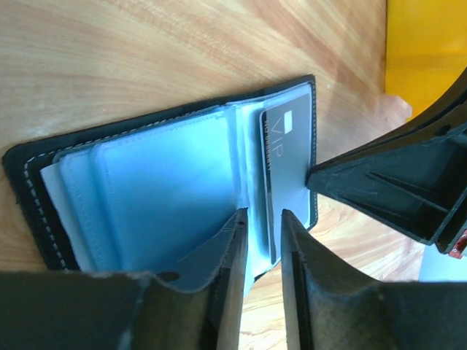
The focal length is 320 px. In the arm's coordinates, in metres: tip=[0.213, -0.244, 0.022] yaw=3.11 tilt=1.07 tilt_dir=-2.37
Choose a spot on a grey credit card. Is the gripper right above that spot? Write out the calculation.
Grey credit card: at (287, 118)
Going straight down, the gripper lands at: (235, 207)
Error right in the image ≈ 0.027 m
Error up in the image ≈ 0.045 m
Image right, in the arm's axes = (cos(yaw), sin(yaw)) = (cos(3.11), sin(3.11)) = (-1.000, 0.032)
Image up, in the arm's axes = (-sin(yaw), cos(yaw)) = (-0.032, -1.000)
Move = error right · image right + error up · image up = 0.027 · (-1.000, 0.032) + 0.045 · (-0.032, -1.000) = (-0.028, -0.044) m
New position = tip + move = (0.213, -0.244) + (-0.028, -0.044) = (0.185, -0.288) m
Distance to move = √((-0.028)² + (-0.044)²) = 0.052 m
Lined up (within 0.02 m)? 0.052 ≥ 0.02, so no
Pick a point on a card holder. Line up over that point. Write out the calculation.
Card holder: at (152, 176)
Going straight down, the gripper lands at: (235, 207)
Error right in the image ≈ -0.051 m
Error up in the image ≈ 0.025 m
Image right, in the arm's axes = (cos(yaw), sin(yaw)) = (cos(3.11), sin(3.11)) = (-1.000, 0.032)
Image up, in the arm's axes = (-sin(yaw), cos(yaw)) = (-0.032, -1.000)
Move = error right · image right + error up · image up = -0.051 · (-1.000, 0.032) + 0.025 · (-0.032, -1.000) = (0.050, -0.027) m
New position = tip + move = (0.213, -0.244) + (0.050, -0.027) = (0.263, -0.271) m
Distance to move = √(0.050² + (-0.027)²) = 0.057 m
Lined up to begin with (within 0.02 m)? 0.057 ≥ 0.02, so no
